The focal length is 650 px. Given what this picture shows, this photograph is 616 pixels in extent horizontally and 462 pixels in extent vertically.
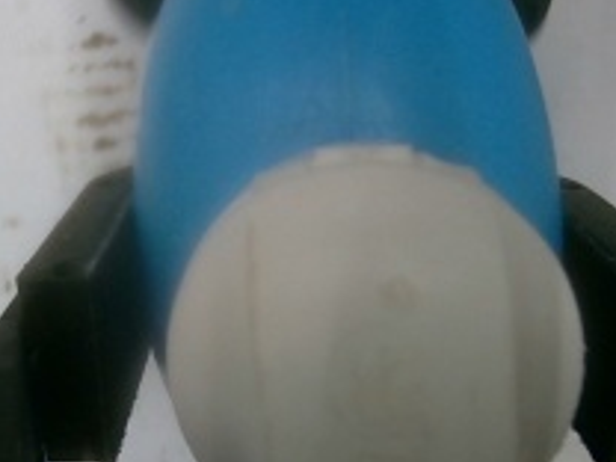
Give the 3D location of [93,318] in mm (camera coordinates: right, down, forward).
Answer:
(-25, 10, 73)

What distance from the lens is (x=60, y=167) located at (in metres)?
0.287

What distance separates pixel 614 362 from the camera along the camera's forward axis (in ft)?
0.261

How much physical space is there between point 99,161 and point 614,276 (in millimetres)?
247

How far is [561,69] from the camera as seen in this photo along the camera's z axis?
26.6 cm

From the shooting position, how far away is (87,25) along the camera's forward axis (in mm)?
271

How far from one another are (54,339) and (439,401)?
0.143ft

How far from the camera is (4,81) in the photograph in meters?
0.279

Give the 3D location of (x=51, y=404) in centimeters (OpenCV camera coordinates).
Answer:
(-3.0, 2.0, 7.6)

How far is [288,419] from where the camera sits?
0.057m

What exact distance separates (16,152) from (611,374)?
0.273 meters

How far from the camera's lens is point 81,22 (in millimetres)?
271

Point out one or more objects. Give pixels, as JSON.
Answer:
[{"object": "bottle", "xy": [336, 57]}]

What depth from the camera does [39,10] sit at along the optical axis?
271 millimetres

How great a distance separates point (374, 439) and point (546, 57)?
24.6 centimetres
